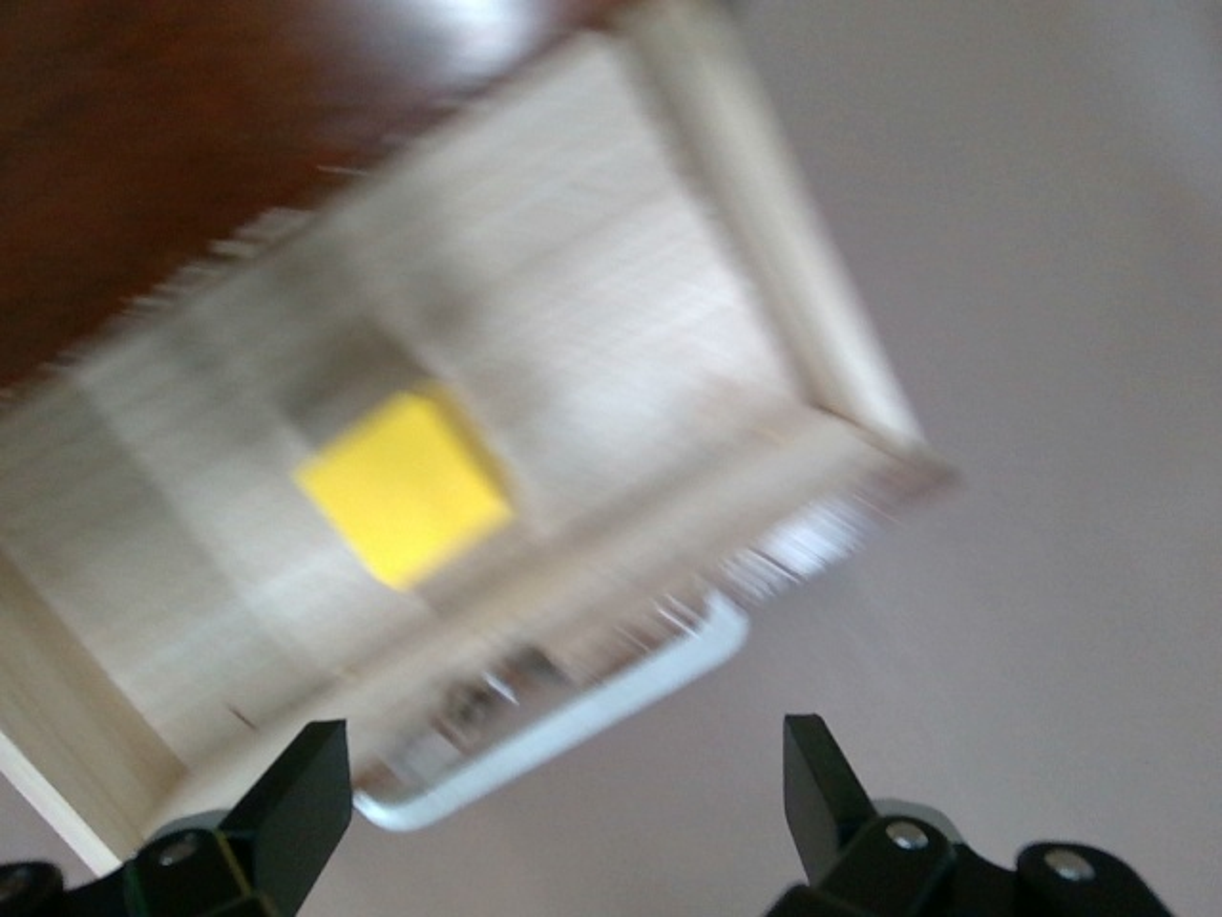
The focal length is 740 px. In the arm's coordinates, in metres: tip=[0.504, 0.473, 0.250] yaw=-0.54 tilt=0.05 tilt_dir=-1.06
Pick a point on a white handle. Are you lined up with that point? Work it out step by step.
White handle: at (573, 707)
Spot straight below the gripper: (571, 582)
Offset right in the picture ≈ 0.000 m
Offset up in the picture ≈ -0.050 m
Picture right, in the arm's axes = (cos(yaw), sin(yaw)) = (cos(-0.54), sin(-0.54)) = (0.858, -0.514)
Picture up, in the arm's axes = (-sin(yaw), cos(yaw)) = (0.514, 0.858)
Move = offset right * picture right + offset up * picture up = 0.000 * (0.858, -0.514) + (-0.050) * (0.514, 0.858) = (-0.026, -0.043) m
Target = tip + move = (0.504, 0.473) + (-0.026, -0.043) = (0.478, 0.430) m
Distance to move = sqrt((-0.026)^2 + (-0.043)^2) = 0.050 m
Lined up (within 0.02 m)? 0.050 >= 0.02, so no
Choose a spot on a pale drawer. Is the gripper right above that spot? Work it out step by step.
Pale drawer: at (632, 287)
Spot straight below the gripper: (571, 582)
Offset right in the picture ≈ 0.025 m
Offset up in the picture ≈ 0.107 m
Picture right, in the arm's axes = (cos(yaw), sin(yaw)) = (cos(-0.54), sin(-0.54)) = (0.858, -0.514)
Picture up, in the arm's axes = (-sin(yaw), cos(yaw)) = (0.514, 0.858)
Move = offset right * picture right + offset up * picture up = 0.025 * (0.858, -0.514) + 0.107 * (0.514, 0.858) = (0.076, 0.079) m
Target = tip + move = (0.504, 0.473) + (0.076, 0.079) = (0.580, 0.552) m
Distance to move = sqrt(0.076^2 + 0.079^2) = 0.110 m
Lined up (within 0.02 m)? 0.110 >= 0.02, so no
